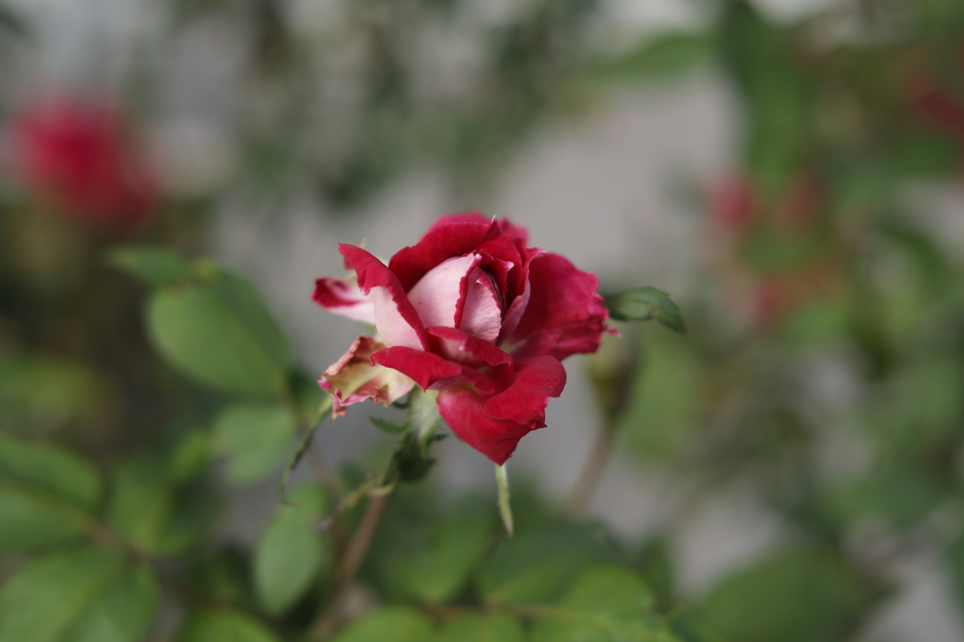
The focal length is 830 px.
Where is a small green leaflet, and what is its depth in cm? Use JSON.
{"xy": [645, 307], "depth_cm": 19.9}
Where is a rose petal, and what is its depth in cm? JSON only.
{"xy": [457, 245], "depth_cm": 19.1}
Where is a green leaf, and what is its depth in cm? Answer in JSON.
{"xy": [221, 336], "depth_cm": 25.3}
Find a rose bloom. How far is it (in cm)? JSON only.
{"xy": [464, 328], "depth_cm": 18.9}
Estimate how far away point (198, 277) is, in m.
0.249
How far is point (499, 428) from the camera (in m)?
0.178
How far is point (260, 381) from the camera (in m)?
0.256
